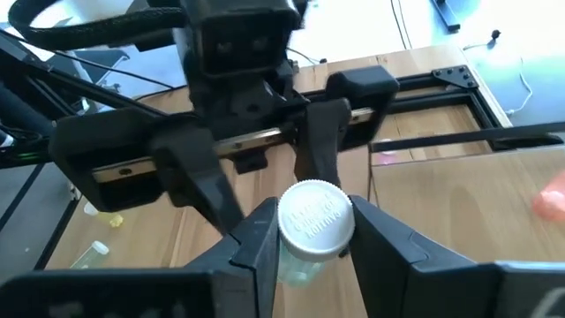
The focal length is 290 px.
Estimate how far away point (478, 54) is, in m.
1.80
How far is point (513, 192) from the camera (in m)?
0.24
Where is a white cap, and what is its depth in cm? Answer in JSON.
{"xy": [314, 211], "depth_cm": 9.5}
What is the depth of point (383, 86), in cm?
17.6
